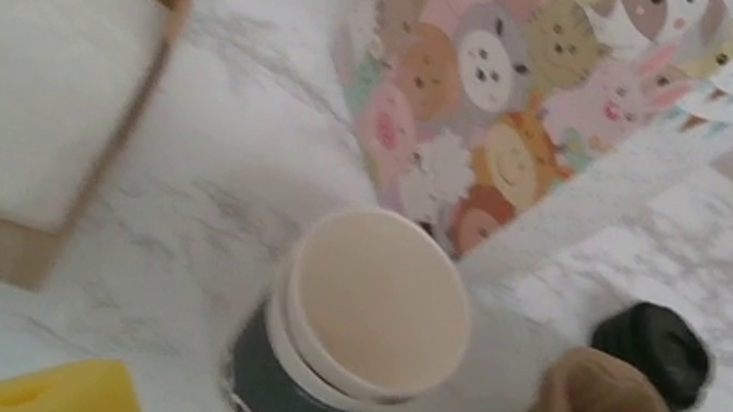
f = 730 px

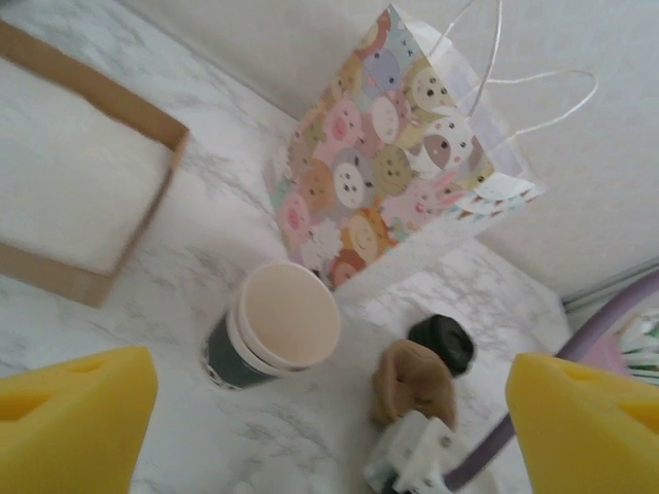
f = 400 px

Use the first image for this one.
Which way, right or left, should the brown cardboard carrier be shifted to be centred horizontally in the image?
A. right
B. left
A.
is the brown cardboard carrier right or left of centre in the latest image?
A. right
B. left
B.
